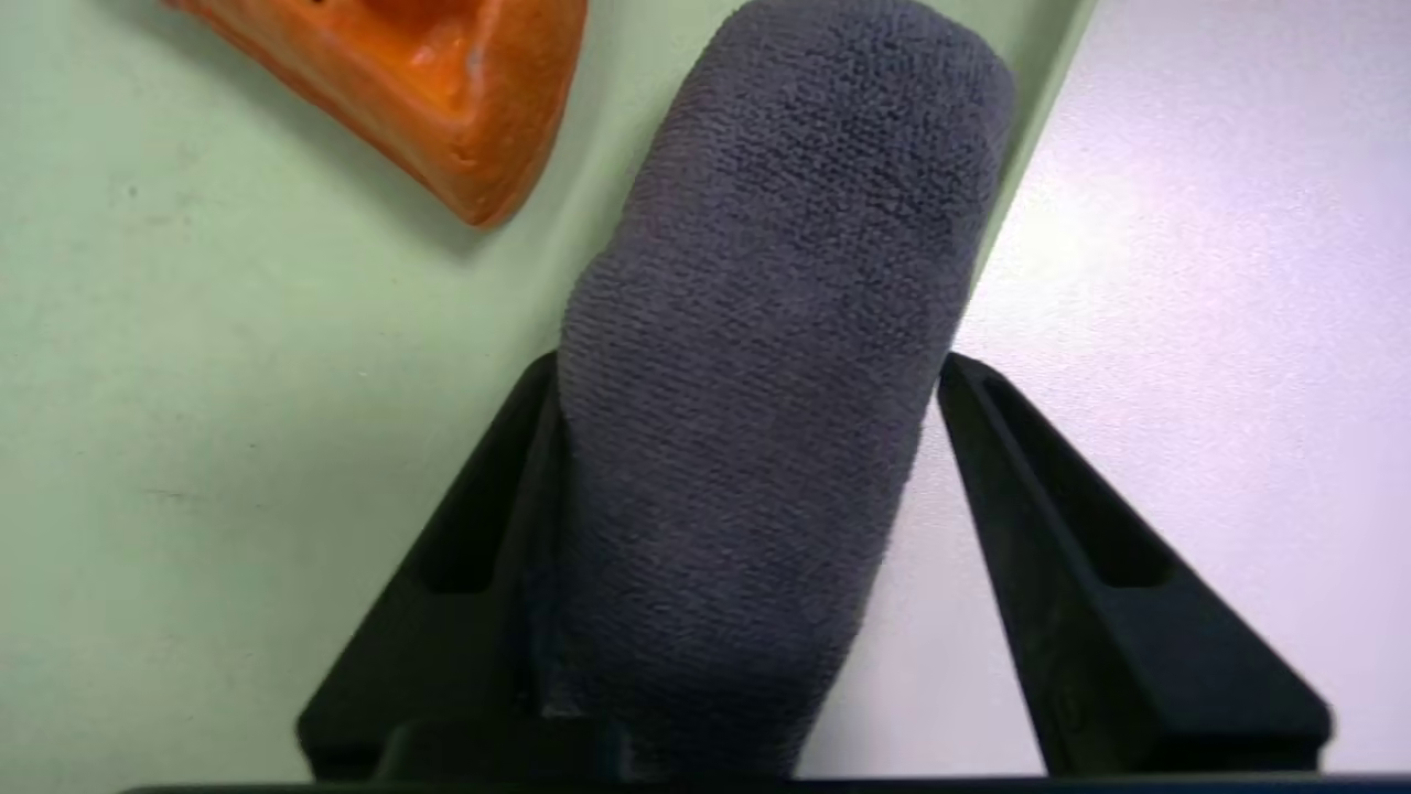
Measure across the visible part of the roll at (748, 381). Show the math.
Real size ≈ 5.7 cm
Edge pixels: (563, 321), (919, 437)
Apparent size = √((919 − 563)² + (437 − 321)²) = 374 px
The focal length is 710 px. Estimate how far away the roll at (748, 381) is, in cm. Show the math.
Distance from the camera = focal length × real size / apparent size = 710 × 5.7 / 374 = 10.8 cm
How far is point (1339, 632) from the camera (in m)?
0.14
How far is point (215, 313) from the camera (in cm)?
13.2
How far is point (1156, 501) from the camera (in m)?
0.14
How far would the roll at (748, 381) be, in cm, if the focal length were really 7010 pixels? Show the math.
Distance from the camera = focal length × real size / apparent size = 7010 × 5.7 / 374 = 106.8 cm
